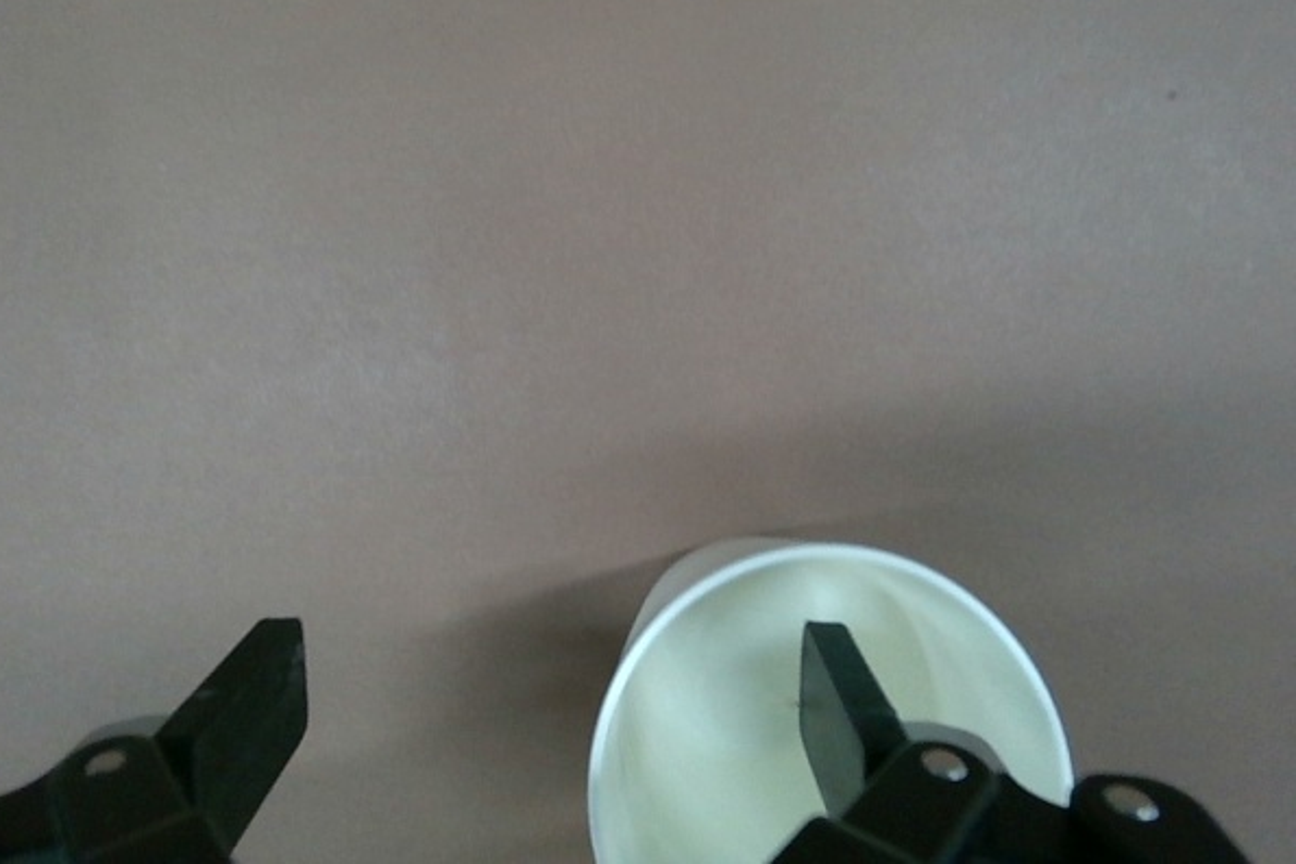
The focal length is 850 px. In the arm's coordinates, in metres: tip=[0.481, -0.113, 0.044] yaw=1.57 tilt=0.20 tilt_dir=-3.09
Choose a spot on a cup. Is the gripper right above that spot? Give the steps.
Cup: at (774, 736)
Going straight down, the gripper lands at: (568, 617)
Gap right in the image: about 0.051 m
Gap up in the image: about -0.030 m
Image right, in the arm's axes = (cos(yaw), sin(yaw)) = (cos(1.57), sin(1.57)) = (0.001, 1.000)
Image up, in the arm's axes = (-sin(yaw), cos(yaw)) = (-1.000, 0.001)
Move = gap right * image right + gap up * image up = 0.051 * (0.001, 1.000) + (-0.030) * (-1.000, 0.001) = (0.030, 0.051) m
New position = tip + move = (0.481, -0.113) + (0.030, 0.051) = (0.511, -0.062) m
Length of the move = sqrt(0.030^2 + 0.051^2) = 0.059 m
Lined up (within 0.02 m)? 0.059 >= 0.02, so no
